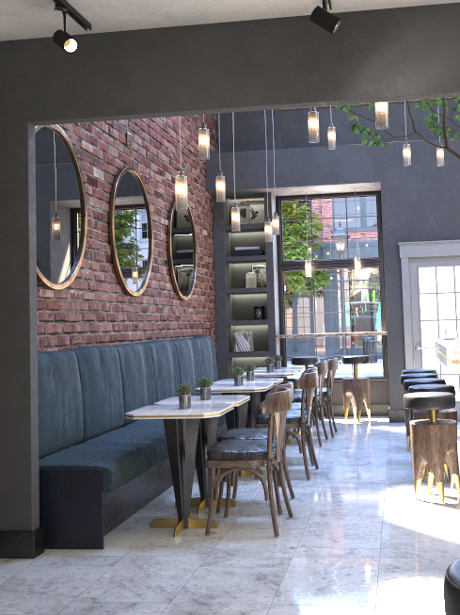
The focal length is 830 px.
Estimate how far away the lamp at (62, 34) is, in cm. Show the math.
Endpoints: (56, 6), (71, 53)
True size: about 26.0 cm
Size in the image = sqrt((71 - 56)^2 + (53 - 6)^2) = 49 px
Distance = focal length * true size / size in the image = 830 * 26.0 / 49 = 440.4 cm
